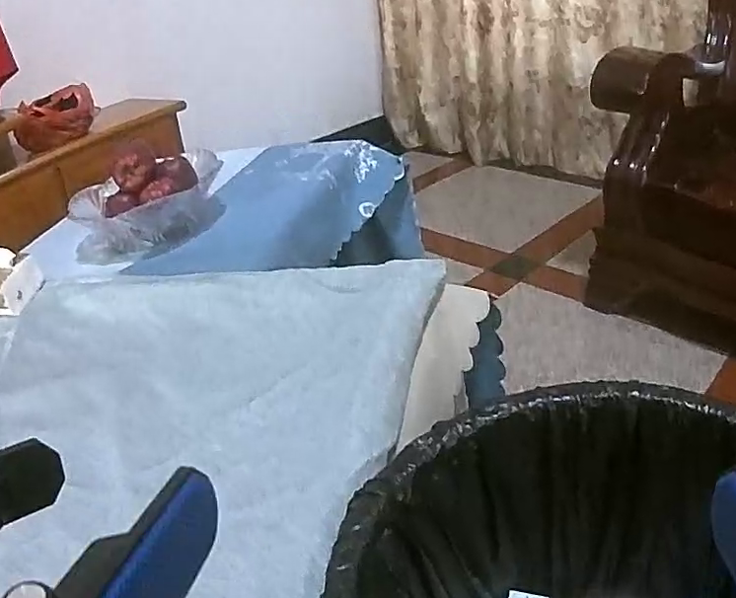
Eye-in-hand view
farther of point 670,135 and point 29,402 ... point 670,135
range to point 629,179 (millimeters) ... 1213
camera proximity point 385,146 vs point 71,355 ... point 71,355
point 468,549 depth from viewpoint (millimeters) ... 436
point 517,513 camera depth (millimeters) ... 446
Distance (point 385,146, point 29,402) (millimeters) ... 2336
